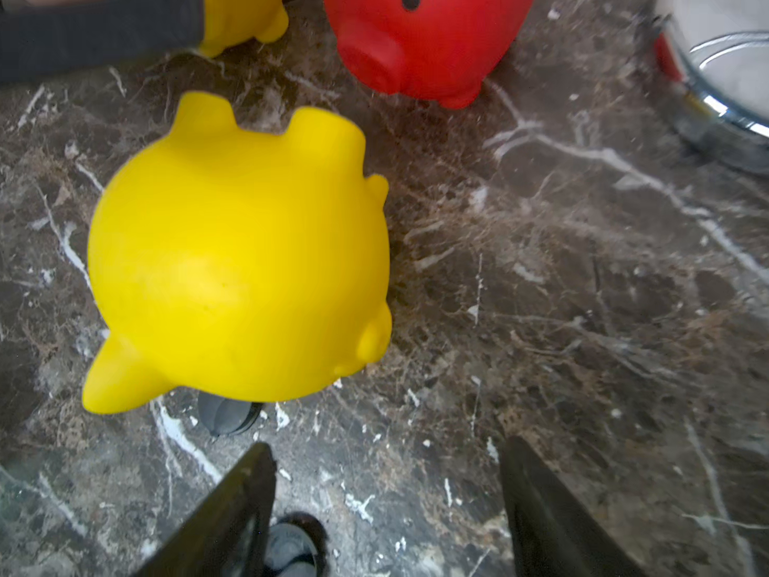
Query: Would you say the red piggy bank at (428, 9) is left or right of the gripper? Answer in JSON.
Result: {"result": "right"}
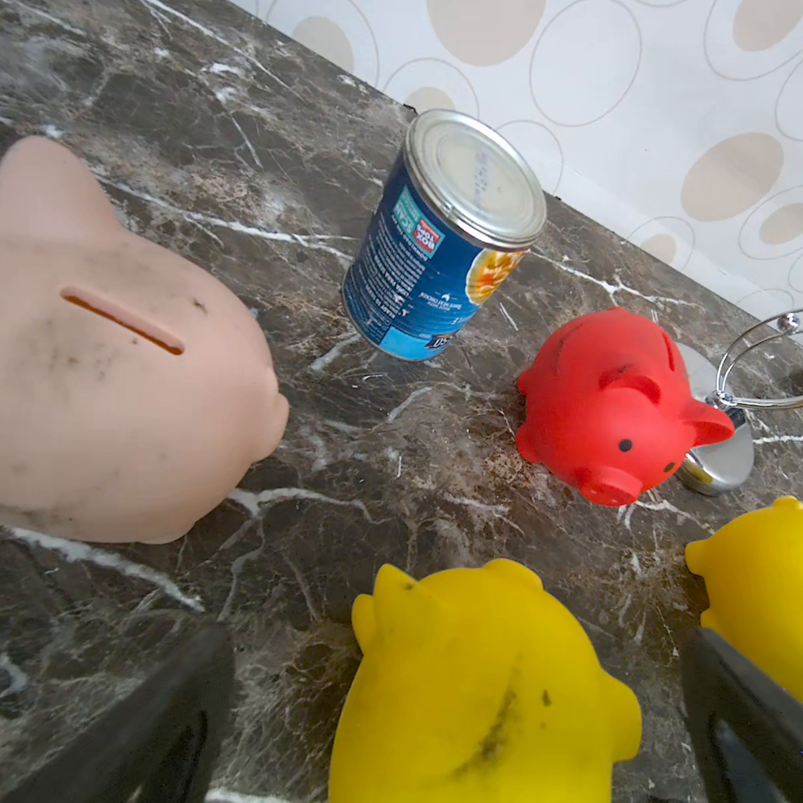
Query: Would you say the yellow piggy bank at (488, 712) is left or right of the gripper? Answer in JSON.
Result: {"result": "right"}
